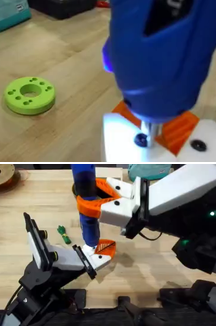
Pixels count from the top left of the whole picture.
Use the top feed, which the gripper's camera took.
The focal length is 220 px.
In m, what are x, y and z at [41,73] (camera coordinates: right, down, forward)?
(-0.145, -0.017, 0.463)

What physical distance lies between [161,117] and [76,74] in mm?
373

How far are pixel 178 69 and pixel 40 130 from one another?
28.4 cm

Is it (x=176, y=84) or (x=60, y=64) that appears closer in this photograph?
(x=176, y=84)

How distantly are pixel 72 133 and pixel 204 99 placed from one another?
0.325 meters

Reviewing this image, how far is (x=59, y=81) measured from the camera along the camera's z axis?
452mm

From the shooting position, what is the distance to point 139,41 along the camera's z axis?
0.361ft

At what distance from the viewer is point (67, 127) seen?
0.358m

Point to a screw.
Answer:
(141, 140)

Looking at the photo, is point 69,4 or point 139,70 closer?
point 139,70

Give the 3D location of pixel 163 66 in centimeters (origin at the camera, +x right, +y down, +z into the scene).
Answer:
(2.8, -0.7, 11.1)

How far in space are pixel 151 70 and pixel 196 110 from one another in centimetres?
39.6

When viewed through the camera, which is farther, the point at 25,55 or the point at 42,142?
the point at 25,55

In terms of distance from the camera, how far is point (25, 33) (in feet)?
1.945

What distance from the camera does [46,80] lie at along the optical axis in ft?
1.467

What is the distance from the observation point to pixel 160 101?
0.123 meters

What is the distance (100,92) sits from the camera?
0.451 m

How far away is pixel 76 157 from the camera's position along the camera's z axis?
1.035 feet
